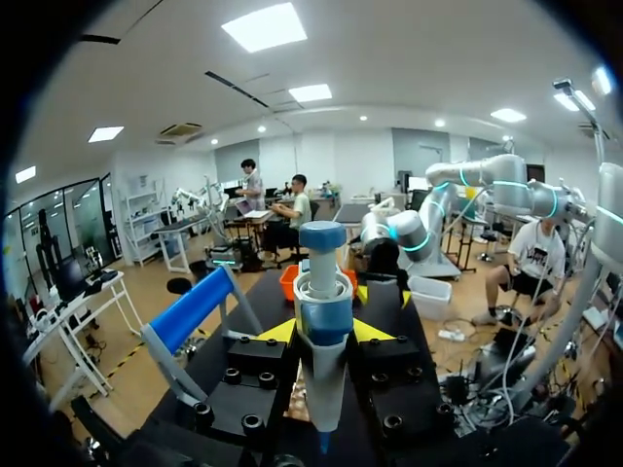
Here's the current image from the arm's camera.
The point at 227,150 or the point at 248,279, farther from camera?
The point at 227,150.

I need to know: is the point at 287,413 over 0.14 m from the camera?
Yes.

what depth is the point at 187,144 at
Around 3.74 m.

